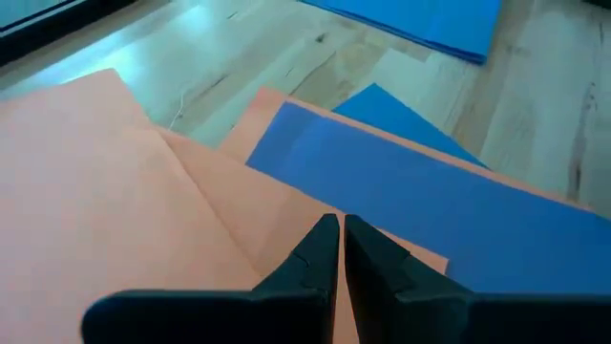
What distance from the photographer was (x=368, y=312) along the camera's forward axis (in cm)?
7.5

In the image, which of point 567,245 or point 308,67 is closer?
point 567,245

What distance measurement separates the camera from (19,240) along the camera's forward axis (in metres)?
0.197

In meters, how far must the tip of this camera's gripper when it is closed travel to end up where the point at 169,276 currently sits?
0.137

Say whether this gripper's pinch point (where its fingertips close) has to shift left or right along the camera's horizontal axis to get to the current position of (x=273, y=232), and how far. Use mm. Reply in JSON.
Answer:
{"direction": "left", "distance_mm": 34}

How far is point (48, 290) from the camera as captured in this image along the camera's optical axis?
183 millimetres

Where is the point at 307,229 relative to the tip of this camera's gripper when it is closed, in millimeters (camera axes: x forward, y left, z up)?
(113, 10, -20)

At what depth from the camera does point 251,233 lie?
0.216m

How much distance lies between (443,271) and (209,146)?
0.664ft

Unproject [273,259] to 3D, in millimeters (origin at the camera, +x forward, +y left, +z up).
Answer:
(207, 23, -57)

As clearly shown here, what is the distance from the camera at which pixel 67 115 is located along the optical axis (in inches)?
10.11

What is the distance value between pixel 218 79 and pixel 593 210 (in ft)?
1.168

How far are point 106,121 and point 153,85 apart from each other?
5.5 centimetres

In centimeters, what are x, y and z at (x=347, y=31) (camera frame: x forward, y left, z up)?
(37.5, -4.8, 17.5)

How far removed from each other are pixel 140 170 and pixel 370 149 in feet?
0.614

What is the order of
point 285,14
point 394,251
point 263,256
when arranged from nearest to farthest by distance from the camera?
point 394,251, point 263,256, point 285,14

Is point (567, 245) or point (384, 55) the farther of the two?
point (384, 55)

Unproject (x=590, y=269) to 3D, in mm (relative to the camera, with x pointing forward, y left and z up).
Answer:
(229, -212, -71)

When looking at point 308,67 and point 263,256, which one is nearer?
point 263,256

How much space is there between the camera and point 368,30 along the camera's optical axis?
381 millimetres

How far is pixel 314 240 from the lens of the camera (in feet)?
0.269

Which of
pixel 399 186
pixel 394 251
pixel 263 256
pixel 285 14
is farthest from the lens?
pixel 285 14

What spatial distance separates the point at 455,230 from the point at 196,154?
0.212 m

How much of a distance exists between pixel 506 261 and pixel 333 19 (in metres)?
0.325

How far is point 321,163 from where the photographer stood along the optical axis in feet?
0.840

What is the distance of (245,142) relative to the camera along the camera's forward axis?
261mm

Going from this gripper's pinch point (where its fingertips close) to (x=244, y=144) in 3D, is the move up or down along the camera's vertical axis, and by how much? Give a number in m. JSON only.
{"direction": "up", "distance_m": 0.044}
